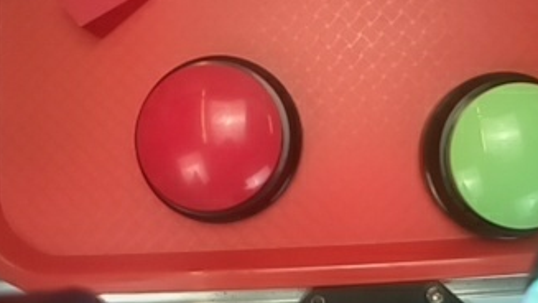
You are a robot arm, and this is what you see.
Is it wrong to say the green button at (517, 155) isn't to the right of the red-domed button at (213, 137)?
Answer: Yes
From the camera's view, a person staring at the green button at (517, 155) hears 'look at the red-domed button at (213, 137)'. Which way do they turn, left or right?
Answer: Left
